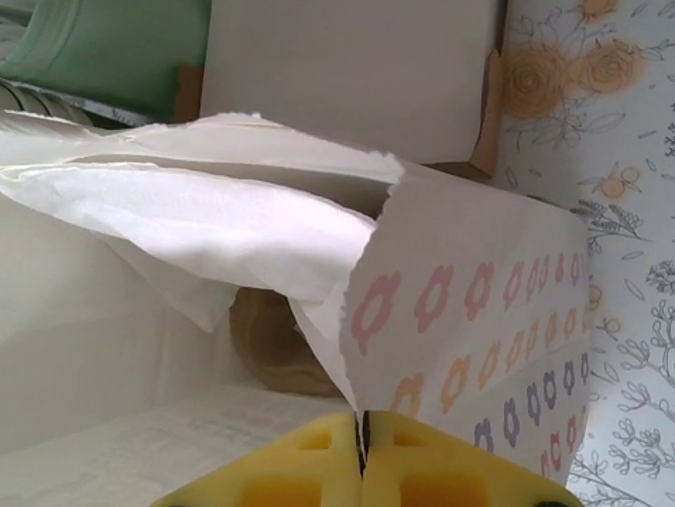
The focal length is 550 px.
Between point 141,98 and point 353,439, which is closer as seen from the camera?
point 353,439

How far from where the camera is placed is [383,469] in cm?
7.1

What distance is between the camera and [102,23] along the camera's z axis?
0.319 m

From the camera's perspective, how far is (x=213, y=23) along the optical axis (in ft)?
1.216

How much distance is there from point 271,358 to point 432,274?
0.249 meters

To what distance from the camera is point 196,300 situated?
327mm

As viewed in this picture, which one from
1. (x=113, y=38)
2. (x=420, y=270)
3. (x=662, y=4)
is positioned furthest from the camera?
(x=113, y=38)

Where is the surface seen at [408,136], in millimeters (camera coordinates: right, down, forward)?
(41, -67, 310)

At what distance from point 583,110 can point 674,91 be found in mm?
46

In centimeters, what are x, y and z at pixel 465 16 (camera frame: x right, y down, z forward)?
(7.0, -13.0, 29.4)

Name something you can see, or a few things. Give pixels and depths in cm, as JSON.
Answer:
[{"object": "green cup", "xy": [112, 40], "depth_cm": 33.0}]

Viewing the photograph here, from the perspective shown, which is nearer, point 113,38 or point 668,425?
point 668,425

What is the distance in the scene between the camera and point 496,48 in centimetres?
29.6

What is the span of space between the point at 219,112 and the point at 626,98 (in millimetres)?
252

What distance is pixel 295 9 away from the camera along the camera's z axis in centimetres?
34.4

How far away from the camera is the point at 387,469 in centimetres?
7.1

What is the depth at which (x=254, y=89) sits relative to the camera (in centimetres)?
35.9

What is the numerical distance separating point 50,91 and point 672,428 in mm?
410
